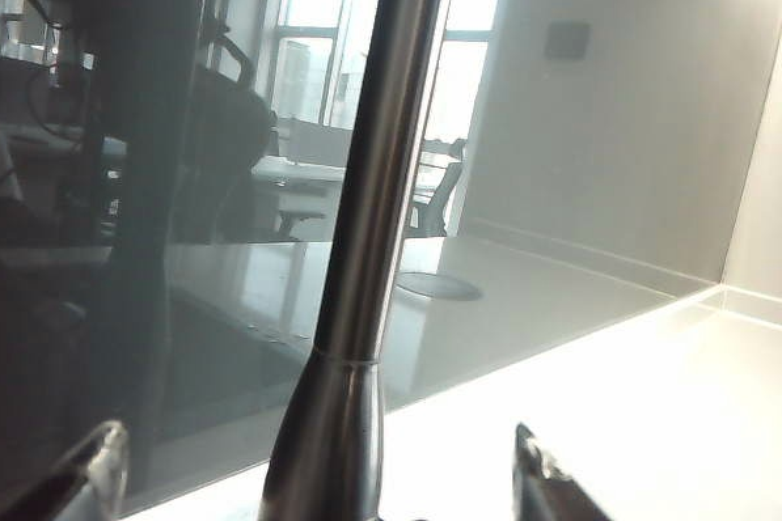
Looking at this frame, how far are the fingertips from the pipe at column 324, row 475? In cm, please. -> approx. 11.0 centimetres
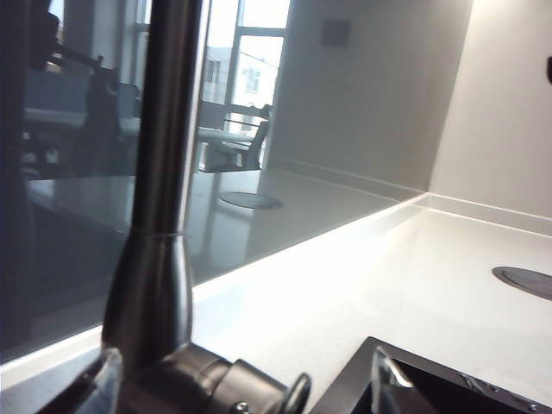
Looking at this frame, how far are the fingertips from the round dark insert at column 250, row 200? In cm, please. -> approx. 30.4 centimetres
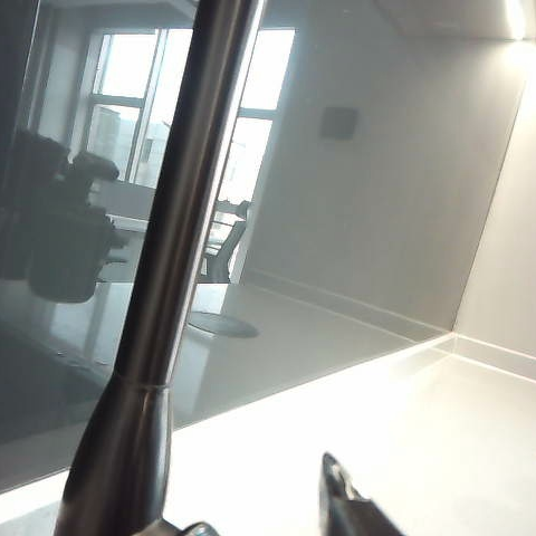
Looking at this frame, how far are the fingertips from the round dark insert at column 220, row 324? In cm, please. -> approx. 30.4 centimetres
